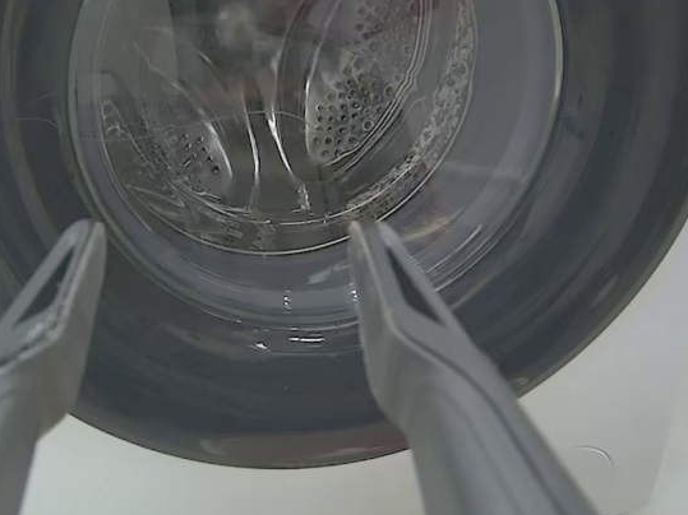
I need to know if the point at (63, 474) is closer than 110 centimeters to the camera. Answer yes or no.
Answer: Yes.
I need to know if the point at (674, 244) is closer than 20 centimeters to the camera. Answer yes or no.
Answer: No.
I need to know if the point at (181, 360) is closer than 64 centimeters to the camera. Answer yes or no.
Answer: Yes.
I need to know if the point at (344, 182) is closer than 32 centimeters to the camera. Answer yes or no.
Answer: No.
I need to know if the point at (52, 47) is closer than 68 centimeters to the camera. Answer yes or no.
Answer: Yes.
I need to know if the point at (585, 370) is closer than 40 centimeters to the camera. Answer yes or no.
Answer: No.
